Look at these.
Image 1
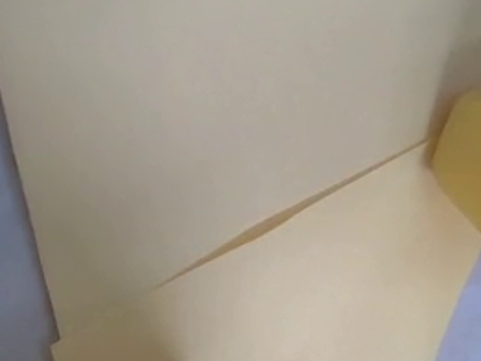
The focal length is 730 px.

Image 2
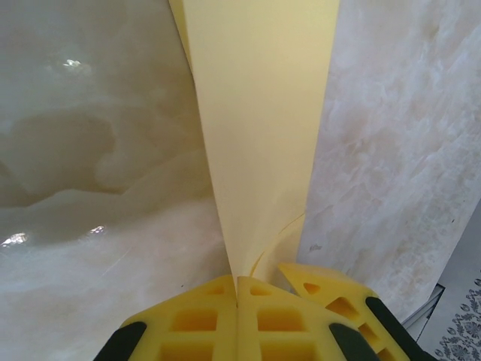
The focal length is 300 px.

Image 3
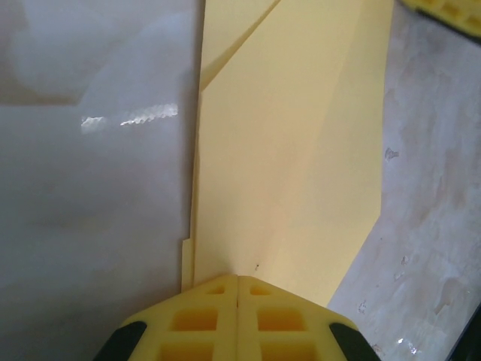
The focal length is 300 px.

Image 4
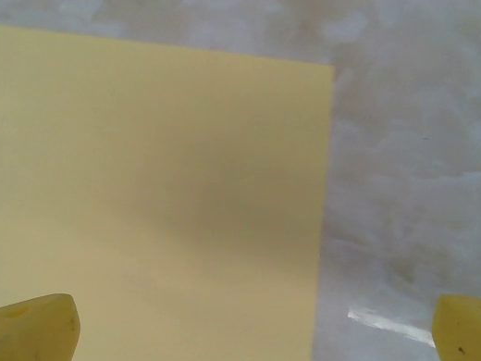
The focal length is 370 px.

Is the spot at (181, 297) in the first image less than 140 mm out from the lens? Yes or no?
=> yes
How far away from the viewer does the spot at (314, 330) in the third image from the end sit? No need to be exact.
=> 61 mm
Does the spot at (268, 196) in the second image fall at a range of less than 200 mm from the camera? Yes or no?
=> yes
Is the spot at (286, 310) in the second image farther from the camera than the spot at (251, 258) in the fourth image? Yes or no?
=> no
